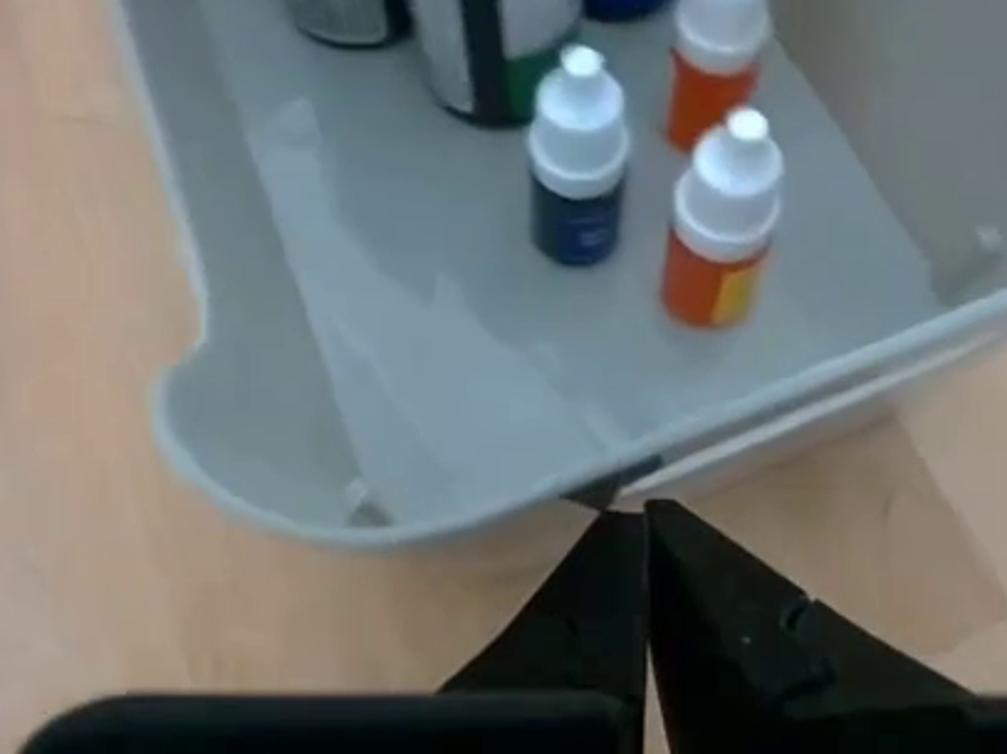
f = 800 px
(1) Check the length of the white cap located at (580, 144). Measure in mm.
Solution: About 24 millimetres
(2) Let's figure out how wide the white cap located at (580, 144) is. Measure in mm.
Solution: About 17 millimetres
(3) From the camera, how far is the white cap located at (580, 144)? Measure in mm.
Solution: About 138 millimetres
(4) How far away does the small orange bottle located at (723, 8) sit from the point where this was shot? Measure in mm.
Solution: About 145 millimetres
